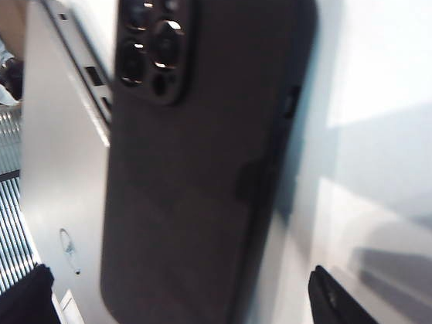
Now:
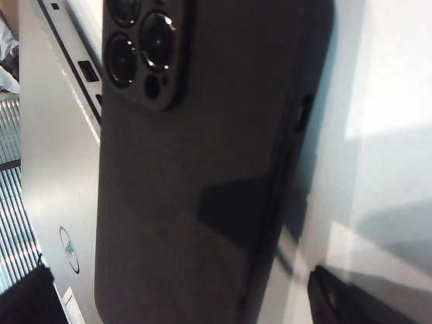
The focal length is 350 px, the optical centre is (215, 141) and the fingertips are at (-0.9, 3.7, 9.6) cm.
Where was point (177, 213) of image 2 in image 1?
[181, 197]
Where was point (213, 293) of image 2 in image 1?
[215, 268]
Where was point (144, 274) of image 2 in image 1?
[149, 258]
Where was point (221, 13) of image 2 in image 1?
[223, 19]
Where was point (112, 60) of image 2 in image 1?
[123, 63]
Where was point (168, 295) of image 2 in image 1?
[173, 275]
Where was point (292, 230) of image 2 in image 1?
[283, 210]
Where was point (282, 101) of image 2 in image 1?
[274, 92]
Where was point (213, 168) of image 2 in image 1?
[214, 154]
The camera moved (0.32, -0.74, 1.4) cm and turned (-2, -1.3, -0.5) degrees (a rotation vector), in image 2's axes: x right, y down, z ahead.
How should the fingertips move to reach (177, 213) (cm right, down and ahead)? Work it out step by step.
Match in image 1: (181, 197)
Lens distortion: small
Corrected for the turn = (181, 197) rotated by (2, 1.3, 0.5) degrees = (189, 184)
Disparity in y = 184 - 213 = -29 px
Pixels from centre = 184 - 141 = 43 px
Depth = (focal length · move down - pixels from centre · move ahead) / disparity = (350 · (-0.74) - 43 · 1.4) / (-29) = (-259 - 60.2) / (-29) = -319.2 / (-29) = 11.0 cm
Right of the camera = (x - centre x) · depth / focal length = (177 - 215) · 11.0 / 350 = -1.2 cm
Down from the camera = (y - centre y) · depth / focal length = (213 - 141) · 11.0 / 350 = 2.3 cm
From the fingertips = (right, down, depth) - fingertips = (-1.2, 2.3, 11.0) - (-0.9, 3.7, 9.6) = (-0.3, -1.4, 1.4) cm
If I closed now, would that point be between the fingertips? no
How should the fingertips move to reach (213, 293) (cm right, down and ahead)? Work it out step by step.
Match in image 1: (215, 268)
Lens distortion: small
Corrected for the turn = (215, 268) rotated by (2, 1.3, 0.5) degrees = (222, 254)
Disparity in y = 254 - 293 = -39 px
Pixels from centre = 254 - 141 = 113 px
Depth = (focal length · move down - pixels from centre · move ahead) / disparity = (350 · (-0.74) - 113 · 1.4) / (-39) = (-259 - 158.2) / (-39) = -417.2 / (-39) = 10.7 cm
Right of the camera = (x - centre x) · depth / focal length = (213 - 215) · 10.7 / 350 = -0.1 cm
Down from the camera = (y - centre y) · depth / focal length = (293 - 141) · 10.7 / 350 = 4.6 cm
From the fingertips = (right, down, depth) - fingertips = (-0.1, 4.6, 10.7) - (-0.9, 3.7, 9.6) = (0.8, 0.9, 1.1) cm
If I closed now, would that point be between the fingertips? maybe
